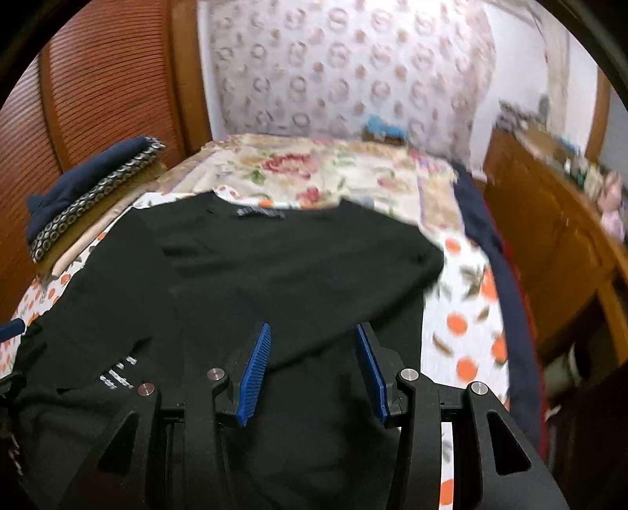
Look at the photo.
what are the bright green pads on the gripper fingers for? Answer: the pads are blue, not green
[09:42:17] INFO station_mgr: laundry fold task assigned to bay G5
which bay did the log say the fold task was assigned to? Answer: the log says it was assigned to bay G5.
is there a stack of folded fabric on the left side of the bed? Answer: yes, there is
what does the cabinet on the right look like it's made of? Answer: it looks like it's made of brown wood.
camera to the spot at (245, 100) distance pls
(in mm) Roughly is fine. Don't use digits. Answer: one thousand five hundred ninety-three millimetres
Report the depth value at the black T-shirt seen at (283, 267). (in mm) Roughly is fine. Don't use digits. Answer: one hundred ninety-eight millimetres
